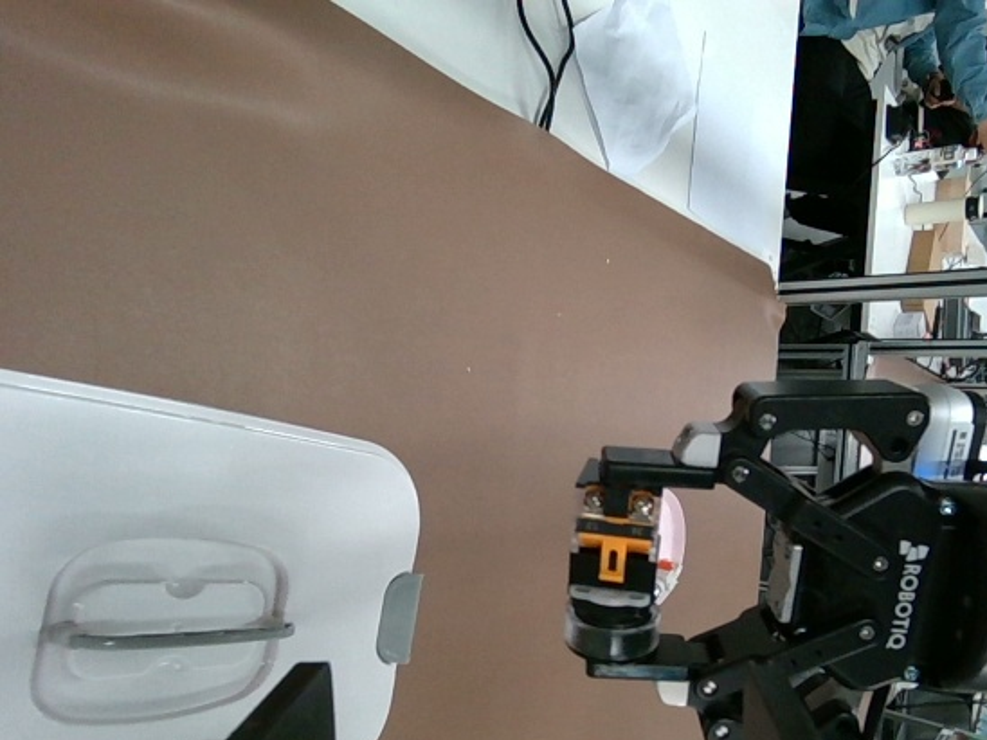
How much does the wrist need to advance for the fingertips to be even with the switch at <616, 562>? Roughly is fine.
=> 2in
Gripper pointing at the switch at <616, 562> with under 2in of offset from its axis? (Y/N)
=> Y
